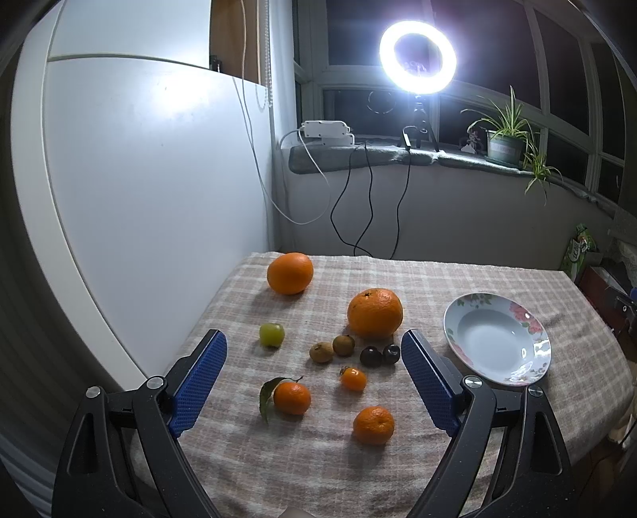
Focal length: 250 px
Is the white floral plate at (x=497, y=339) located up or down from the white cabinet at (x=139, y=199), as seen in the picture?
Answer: Down.
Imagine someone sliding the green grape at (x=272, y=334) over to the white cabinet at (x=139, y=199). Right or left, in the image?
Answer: Left.
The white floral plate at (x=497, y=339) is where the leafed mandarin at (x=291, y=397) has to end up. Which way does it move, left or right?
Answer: Right.
